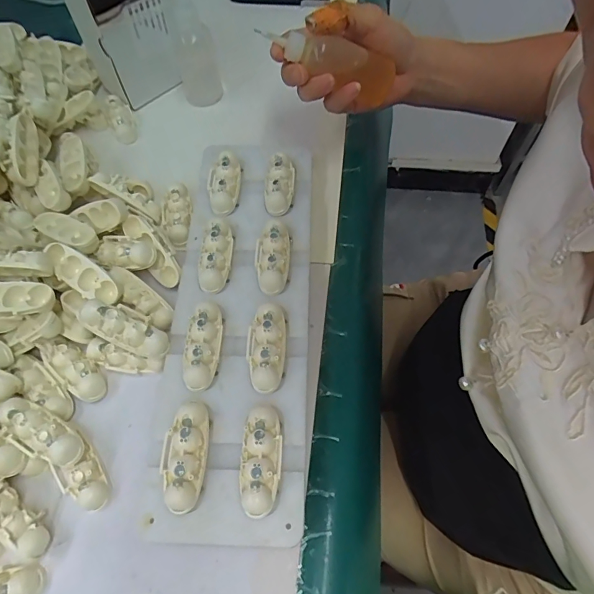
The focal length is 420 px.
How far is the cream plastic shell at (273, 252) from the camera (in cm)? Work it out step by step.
Edges: (275, 219), (270, 295)
Actual span ≈ 5.9 cm
Apparent span = √((275 - 270)² + (295 - 219)²) = 76 px
Depth = focal length × actual span / apparent span = 420 × 5.9 / 76 = 32.6 cm
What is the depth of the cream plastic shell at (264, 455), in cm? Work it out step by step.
Edges: (266, 405), (256, 518)
Actual span ≈ 7.0 cm
Apparent span = √((266 - 256)² + (518 - 405)²) = 113 px
Depth = focal length × actual span / apparent span = 420 × 7.0 / 113 = 26.0 cm
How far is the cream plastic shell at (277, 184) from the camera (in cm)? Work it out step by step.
Edges: (282, 152), (276, 216)
Actual span ≈ 5.5 cm
Apparent span = √((282 - 276)² + (216 - 152)²) = 64 px
Depth = focal length × actual span / apparent span = 420 × 5.5 / 64 = 36.1 cm
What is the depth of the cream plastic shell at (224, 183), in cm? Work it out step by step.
Edges: (227, 150), (221, 216)
Actual span ≈ 5.6 cm
Apparent span = √((227 - 221)² + (216 - 150)²) = 66 px
Depth = focal length × actual span / apparent span = 420 × 5.6 / 66 = 35.6 cm
